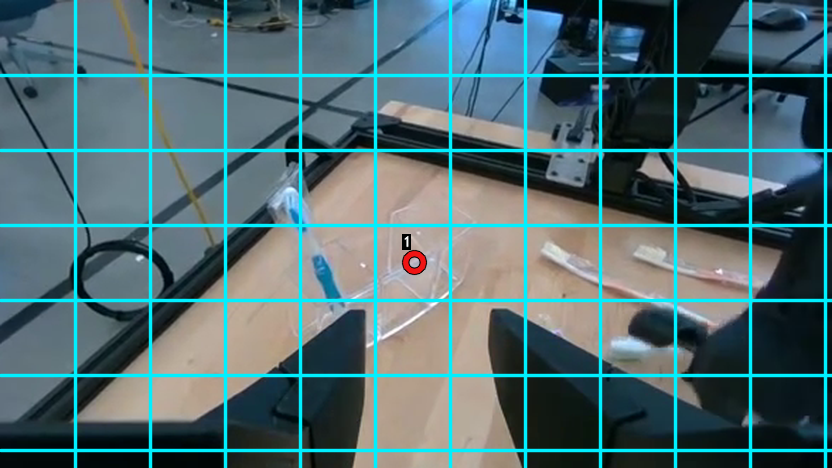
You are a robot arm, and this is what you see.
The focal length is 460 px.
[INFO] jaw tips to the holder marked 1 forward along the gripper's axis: 37 cm.
